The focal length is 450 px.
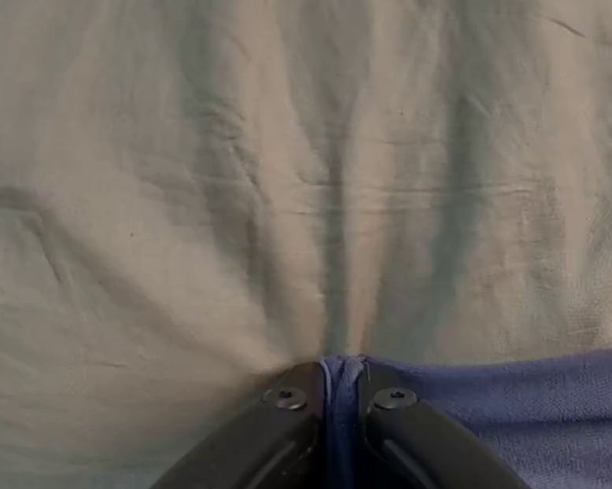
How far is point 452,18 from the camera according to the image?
0.117 m

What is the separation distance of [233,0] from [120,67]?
0.125 ft

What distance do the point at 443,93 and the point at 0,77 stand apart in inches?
5.12

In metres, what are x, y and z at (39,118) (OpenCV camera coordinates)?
(-0.075, -0.032, 0.108)

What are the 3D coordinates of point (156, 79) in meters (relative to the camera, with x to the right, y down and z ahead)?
(-0.043, -0.045, 0.116)

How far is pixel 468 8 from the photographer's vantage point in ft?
0.382

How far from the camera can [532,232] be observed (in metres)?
0.115

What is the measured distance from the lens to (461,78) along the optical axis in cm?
11.7

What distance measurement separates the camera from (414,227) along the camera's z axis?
0.116m

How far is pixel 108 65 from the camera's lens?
0.115 m

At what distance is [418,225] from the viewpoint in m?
0.116

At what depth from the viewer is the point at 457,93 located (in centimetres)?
11.8

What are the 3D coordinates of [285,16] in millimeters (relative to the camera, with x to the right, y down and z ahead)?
(-7, -66, 119)

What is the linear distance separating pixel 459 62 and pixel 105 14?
107 millimetres

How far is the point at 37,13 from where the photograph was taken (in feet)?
0.355
